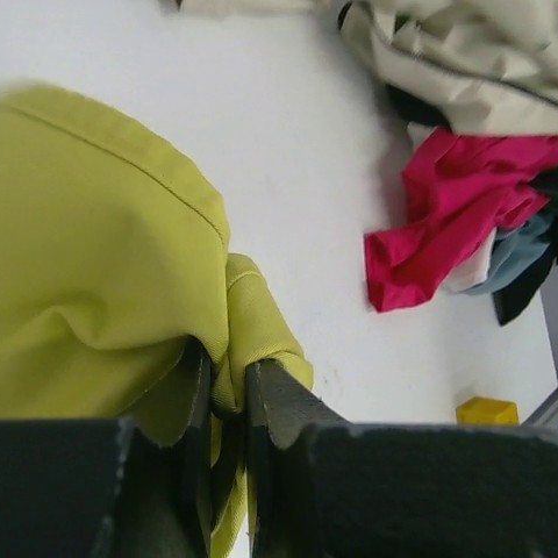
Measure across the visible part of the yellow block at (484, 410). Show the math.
Real span: about 7.5 cm
Opposite edges: (456, 410), (517, 410)
Span in the image = 517 - 456 = 61 px
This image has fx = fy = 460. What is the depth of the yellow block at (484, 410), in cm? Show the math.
Depth = focal length * real span / span in the image = 460 * 7.5 / 61 = 56.6 cm
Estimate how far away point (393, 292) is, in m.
0.495
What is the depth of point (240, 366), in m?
0.112
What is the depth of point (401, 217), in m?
0.557
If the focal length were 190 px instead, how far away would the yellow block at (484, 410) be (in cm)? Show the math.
Depth = focal length * real span / span in the image = 190 * 7.5 / 61 = 23.4 cm
